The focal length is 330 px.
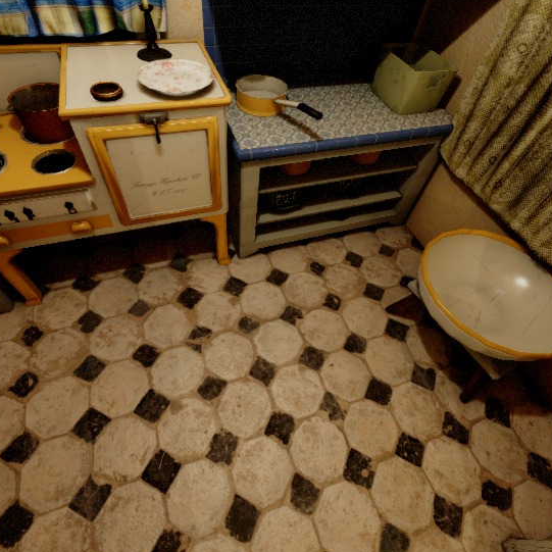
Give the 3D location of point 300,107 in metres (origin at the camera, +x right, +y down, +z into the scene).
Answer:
(0.11, -0.78, 1.50)

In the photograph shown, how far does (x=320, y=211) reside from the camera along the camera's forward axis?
82.5 inches

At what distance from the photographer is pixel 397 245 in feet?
7.78

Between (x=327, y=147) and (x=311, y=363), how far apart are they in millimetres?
1128

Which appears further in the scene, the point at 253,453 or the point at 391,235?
the point at 391,235

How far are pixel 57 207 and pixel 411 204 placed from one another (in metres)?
2.14

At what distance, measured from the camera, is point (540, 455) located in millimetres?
1631

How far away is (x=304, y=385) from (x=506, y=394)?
1.10 m

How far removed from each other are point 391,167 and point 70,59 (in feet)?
5.73

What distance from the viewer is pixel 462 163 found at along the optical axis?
6.04 ft

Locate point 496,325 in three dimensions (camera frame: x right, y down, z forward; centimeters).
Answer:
(107, 24, 161)

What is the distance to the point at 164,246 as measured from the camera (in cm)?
215

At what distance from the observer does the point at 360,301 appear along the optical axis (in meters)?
2.05

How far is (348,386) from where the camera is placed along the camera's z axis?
173 cm

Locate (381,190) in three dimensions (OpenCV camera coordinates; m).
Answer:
(0.73, -0.60, 2.28)

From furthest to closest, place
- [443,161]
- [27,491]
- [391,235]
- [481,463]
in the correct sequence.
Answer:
[391,235], [443,161], [481,463], [27,491]

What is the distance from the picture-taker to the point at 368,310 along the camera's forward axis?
6.63ft

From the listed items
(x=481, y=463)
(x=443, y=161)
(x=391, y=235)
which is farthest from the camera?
(x=391, y=235)

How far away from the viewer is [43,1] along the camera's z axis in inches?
50.4

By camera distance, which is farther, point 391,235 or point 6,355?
point 391,235

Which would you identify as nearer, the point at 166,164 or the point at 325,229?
the point at 166,164

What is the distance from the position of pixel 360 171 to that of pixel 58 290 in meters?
1.92

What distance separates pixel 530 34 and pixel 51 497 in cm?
278
